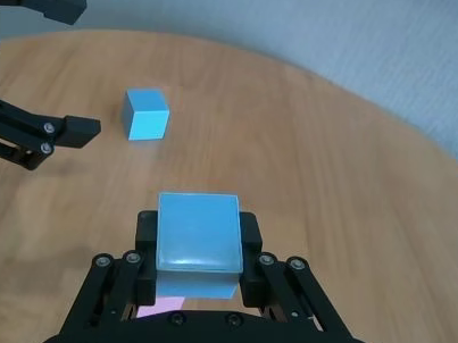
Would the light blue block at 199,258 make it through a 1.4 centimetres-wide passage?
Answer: Nope.
